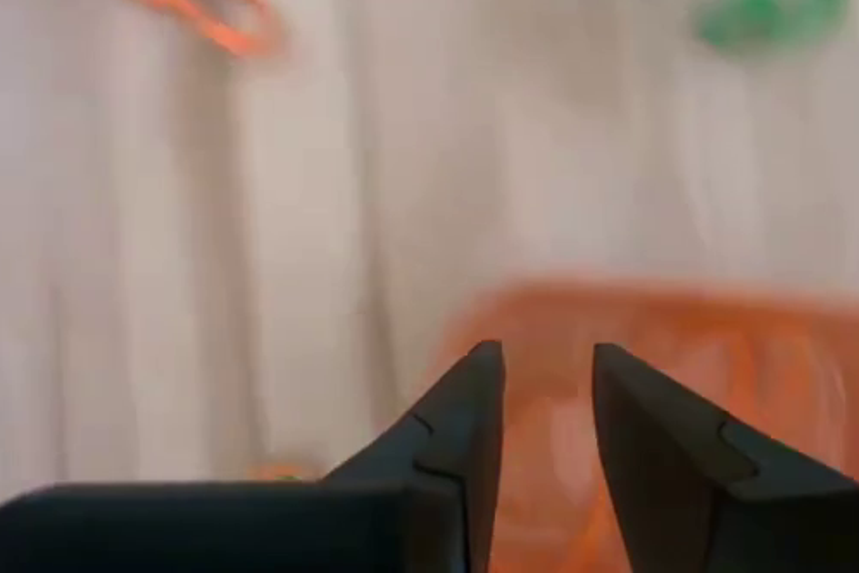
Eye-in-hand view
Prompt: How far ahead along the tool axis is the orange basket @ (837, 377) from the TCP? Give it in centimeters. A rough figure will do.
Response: Still 8cm.

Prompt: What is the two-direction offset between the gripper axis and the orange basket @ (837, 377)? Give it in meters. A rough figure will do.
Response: It's 0.11m to the right and 0.05m down in the gripper's frame.

